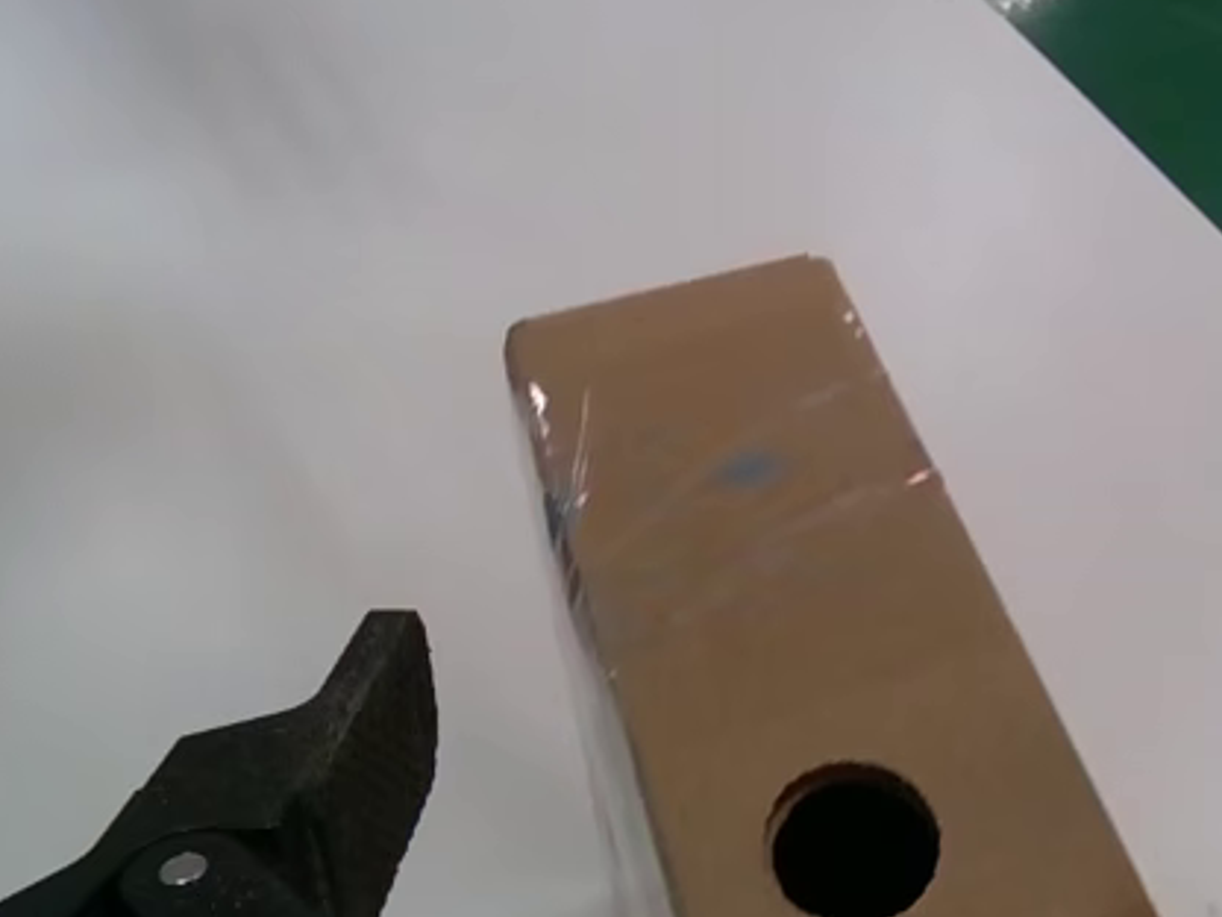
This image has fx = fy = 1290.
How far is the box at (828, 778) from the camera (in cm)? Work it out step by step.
Real size ≈ 4.9 cm
Endpoints: (664, 857), (1037, 678)
Apparent size = √((1037 − 664)² + (857 − 678)²) = 414 px
Distance from the camera = focal length × real size ÷ apparent size = 1290 × 4.9 ÷ 414 = 15.3 cm
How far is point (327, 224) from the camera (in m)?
0.53
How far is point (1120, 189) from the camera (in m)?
0.53
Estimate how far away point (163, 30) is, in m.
0.60
